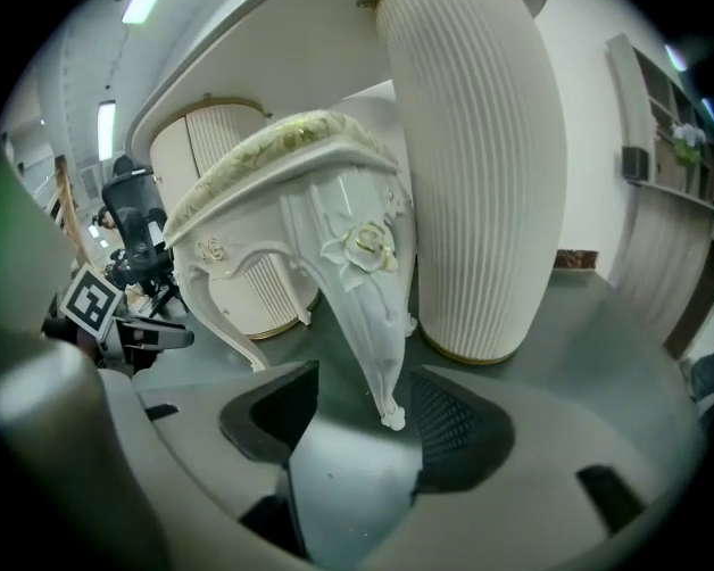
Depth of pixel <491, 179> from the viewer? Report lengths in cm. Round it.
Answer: Close to 17 centimetres.
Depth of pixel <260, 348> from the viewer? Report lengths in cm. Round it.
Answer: Close to 52 centimetres.
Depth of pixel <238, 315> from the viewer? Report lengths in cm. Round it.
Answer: Close to 52 centimetres.
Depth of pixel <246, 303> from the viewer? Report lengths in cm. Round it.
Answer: Close to 49 centimetres.
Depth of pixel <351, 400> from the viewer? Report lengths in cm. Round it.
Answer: Close to 33 centimetres.
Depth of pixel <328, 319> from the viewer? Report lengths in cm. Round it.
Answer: Close to 57 centimetres.
